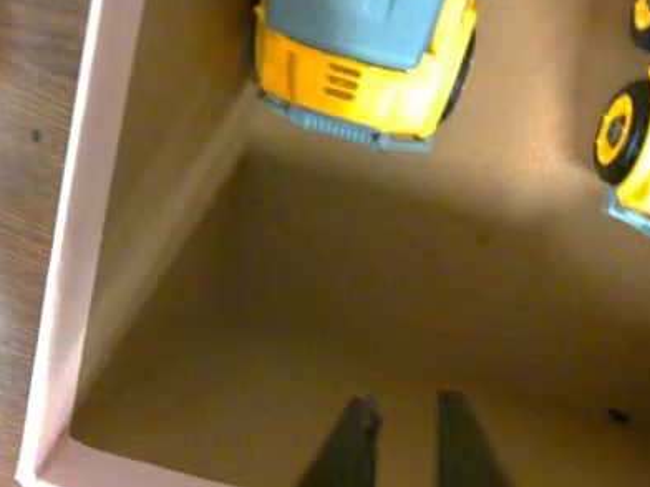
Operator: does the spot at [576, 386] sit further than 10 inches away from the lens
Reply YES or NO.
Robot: NO
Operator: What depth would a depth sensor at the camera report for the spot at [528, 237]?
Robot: about 7.3 inches
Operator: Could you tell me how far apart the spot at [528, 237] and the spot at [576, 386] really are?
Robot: about 2.4 inches
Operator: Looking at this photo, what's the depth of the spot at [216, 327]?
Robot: about 7.7 inches
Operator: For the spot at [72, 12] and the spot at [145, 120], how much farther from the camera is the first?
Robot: about 3.2 inches
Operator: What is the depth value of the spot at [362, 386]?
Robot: about 7.2 inches
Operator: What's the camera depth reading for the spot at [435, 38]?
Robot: about 5.1 inches
